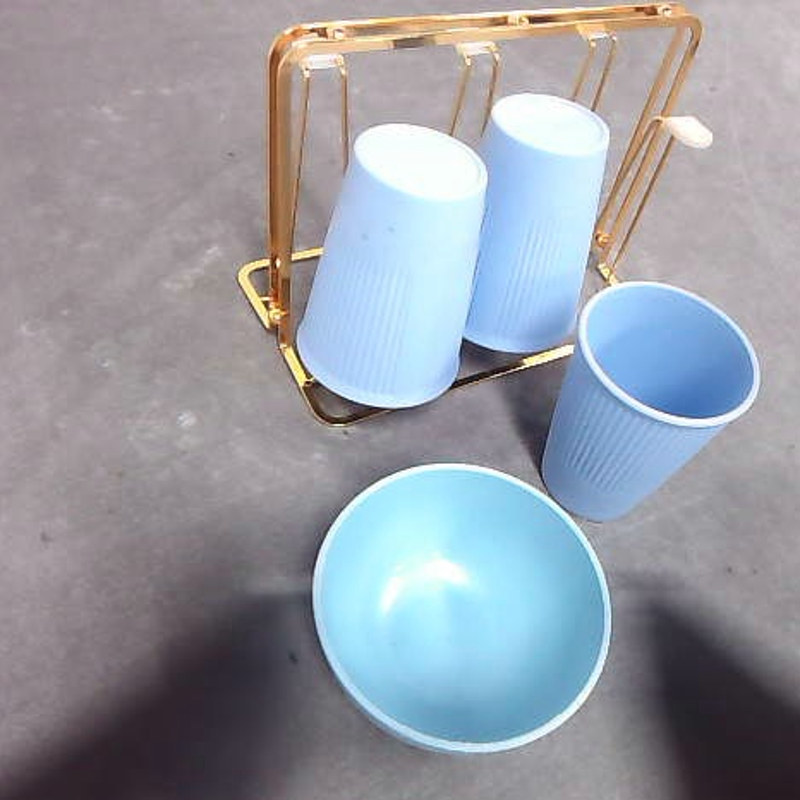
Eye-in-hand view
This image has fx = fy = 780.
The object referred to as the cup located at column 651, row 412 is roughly 11.9 cm long.
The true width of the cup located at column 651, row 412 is 7.6 cm.
